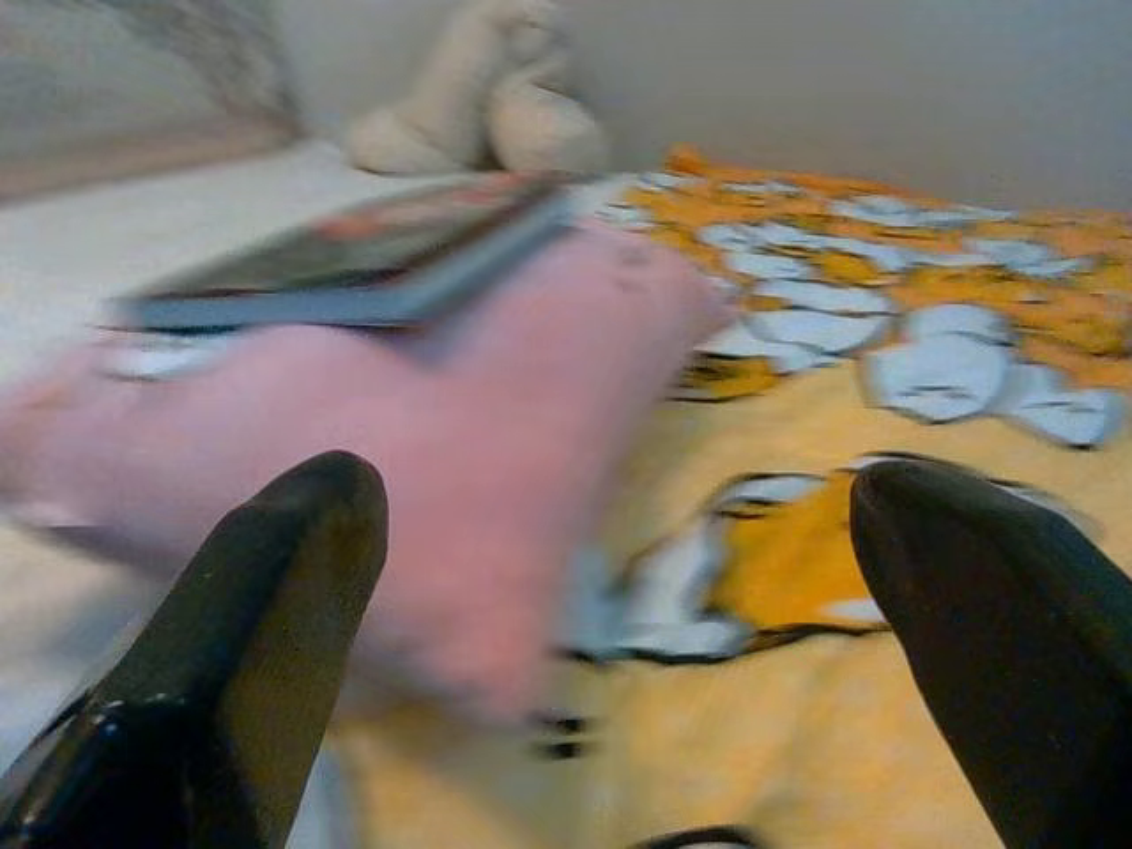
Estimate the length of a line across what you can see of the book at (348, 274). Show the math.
True span ≈ 21.4 cm
Edge pixels: (126, 328), (568, 221)
Span in pixels = √((568 - 126)² + (328 - 221)²) = 455 px
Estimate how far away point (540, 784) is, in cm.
22.7
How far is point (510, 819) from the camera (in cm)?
21.9
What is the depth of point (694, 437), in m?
0.423
